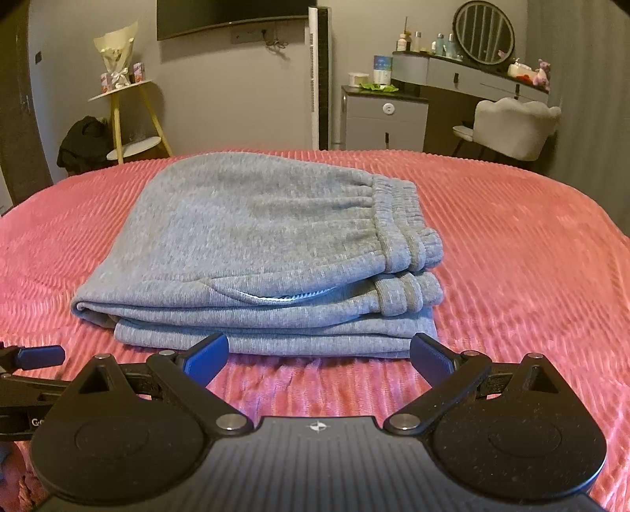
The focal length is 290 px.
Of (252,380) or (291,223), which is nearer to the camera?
(252,380)

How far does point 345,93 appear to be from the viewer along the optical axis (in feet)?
4.047

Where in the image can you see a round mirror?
[484, 36]

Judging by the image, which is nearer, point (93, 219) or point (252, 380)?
point (252, 380)

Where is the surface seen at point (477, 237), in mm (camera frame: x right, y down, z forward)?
(203, -43, 340)

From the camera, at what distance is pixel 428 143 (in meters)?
1.342

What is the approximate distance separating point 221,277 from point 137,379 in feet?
0.446

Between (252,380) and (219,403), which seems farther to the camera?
(252,380)

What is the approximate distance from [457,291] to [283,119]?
1769mm

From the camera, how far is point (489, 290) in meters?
0.268

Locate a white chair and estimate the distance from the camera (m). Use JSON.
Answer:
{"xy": [512, 126], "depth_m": 0.972}

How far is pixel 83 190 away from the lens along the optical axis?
484 mm

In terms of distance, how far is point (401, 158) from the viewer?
20.94 inches

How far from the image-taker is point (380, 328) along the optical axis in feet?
0.689

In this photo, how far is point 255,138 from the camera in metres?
1.764

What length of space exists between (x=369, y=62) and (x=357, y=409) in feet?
5.716

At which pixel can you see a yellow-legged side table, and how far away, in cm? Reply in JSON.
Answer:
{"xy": [117, 125], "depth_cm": 126.4}

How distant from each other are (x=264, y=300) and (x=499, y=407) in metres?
0.165

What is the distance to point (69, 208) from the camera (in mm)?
429

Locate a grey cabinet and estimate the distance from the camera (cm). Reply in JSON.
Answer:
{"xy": [384, 118], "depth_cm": 123.0}

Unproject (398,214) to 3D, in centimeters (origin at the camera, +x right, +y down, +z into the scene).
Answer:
(7.2, -5.1, 25.9)
